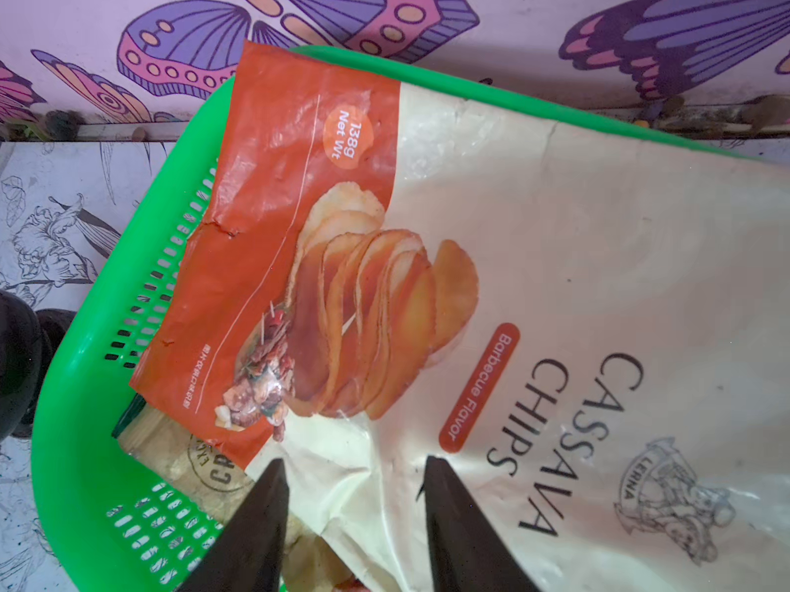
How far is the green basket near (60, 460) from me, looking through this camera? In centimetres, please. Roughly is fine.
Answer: Somewhere near 16 cm.
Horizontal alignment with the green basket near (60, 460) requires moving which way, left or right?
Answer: Left, I think.
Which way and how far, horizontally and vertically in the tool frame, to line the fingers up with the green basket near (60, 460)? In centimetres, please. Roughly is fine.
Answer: Go 15 cm to the left and 6 cm down.
